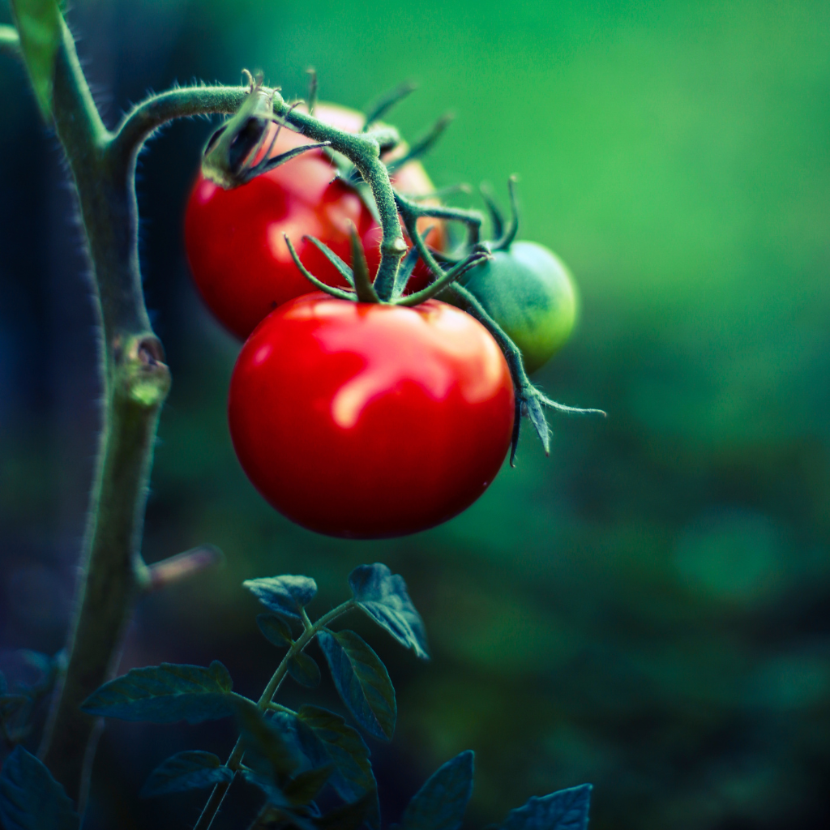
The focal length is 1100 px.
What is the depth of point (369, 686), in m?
0.240
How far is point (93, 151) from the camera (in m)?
0.272
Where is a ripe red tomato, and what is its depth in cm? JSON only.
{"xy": [370, 415], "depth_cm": 25.1}
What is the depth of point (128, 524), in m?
0.296
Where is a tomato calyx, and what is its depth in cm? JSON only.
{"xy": [386, 289], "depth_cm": 26.3}
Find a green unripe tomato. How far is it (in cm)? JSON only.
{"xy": [527, 298], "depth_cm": 29.2}
